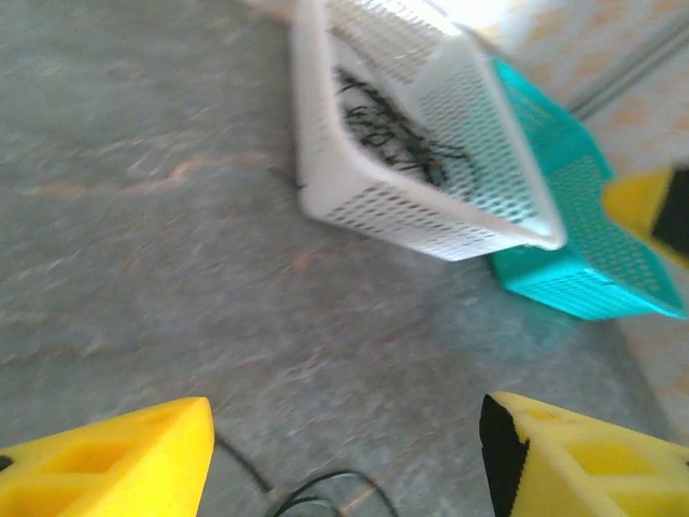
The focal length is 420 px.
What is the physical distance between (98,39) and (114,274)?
0.207m

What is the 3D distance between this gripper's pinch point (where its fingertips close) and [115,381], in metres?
0.180

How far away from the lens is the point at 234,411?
252 millimetres

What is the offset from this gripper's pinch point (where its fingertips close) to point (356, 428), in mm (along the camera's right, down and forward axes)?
(11, 83, 200)

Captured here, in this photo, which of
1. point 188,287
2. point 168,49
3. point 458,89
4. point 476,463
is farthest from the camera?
point 458,89

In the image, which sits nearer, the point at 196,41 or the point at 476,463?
the point at 476,463

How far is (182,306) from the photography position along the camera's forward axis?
0.265 metres

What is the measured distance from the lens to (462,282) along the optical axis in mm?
454

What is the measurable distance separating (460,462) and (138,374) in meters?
0.248

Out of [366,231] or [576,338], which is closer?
[366,231]

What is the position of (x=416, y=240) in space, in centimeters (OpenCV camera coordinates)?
(7.1, -1.7, 39.5)

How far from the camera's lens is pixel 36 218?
240 millimetres

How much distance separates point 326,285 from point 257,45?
11.20 inches

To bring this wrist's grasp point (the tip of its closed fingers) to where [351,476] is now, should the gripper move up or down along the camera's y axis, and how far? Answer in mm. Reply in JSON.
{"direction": "down", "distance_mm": 106}

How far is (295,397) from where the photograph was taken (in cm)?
27.9

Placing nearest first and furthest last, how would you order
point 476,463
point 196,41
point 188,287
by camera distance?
point 188,287
point 476,463
point 196,41

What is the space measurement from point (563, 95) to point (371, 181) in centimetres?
64.4

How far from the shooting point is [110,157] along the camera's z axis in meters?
0.286

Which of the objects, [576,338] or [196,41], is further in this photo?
[576,338]

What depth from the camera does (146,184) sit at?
0.292m

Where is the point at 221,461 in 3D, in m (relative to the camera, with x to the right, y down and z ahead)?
(-0.066, 0.112, 0.234)

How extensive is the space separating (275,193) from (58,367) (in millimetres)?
204

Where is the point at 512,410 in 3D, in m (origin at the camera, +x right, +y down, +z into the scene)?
(0.033, 0.028, 0.079)

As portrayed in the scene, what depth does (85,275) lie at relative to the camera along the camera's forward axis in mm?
241

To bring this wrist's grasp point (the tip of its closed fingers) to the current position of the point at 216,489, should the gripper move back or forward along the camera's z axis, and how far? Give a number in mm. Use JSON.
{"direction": "forward", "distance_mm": 133}

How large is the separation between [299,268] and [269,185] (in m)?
0.079

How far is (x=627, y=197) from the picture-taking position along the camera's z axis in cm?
21.9
